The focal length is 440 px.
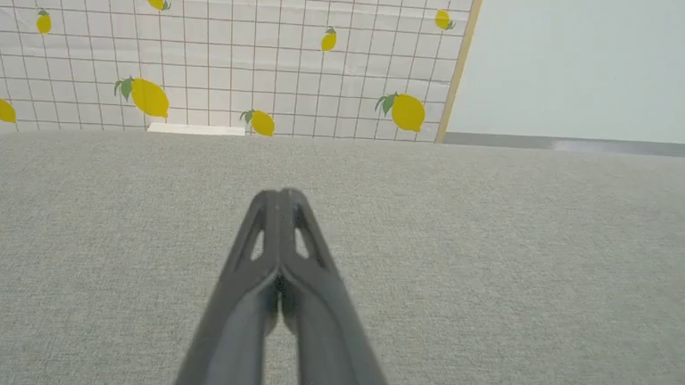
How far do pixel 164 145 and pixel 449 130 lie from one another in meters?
0.978

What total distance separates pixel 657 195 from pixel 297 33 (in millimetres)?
655

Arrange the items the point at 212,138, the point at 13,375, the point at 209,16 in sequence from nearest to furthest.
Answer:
the point at 13,375 < the point at 212,138 < the point at 209,16

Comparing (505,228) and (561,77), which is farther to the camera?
(561,77)

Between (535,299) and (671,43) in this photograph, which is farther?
(671,43)

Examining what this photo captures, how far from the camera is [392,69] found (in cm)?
96.4

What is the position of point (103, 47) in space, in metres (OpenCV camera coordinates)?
(-0.488, -0.300, 0.811)

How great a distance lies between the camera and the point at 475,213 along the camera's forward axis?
1.263ft

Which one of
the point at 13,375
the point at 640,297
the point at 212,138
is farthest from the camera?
the point at 212,138

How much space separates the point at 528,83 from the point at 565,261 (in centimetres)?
100.5

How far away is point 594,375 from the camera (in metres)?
0.268

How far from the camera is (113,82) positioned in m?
0.855

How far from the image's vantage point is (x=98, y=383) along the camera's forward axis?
0.206 metres

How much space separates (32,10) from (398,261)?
873mm

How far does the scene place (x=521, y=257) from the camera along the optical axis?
0.343m

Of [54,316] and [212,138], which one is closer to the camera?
[54,316]

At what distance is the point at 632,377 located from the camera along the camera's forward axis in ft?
0.892

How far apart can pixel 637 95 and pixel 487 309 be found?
129.3 centimetres

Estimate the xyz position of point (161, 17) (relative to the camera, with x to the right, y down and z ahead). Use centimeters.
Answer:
(-35.6, -35.1, 80.4)

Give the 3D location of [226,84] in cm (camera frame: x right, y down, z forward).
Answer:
(-25.0, -23.7, 90.8)

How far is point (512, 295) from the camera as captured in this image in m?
0.307

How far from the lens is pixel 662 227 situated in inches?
16.37

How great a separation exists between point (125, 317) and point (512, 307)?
0.238m
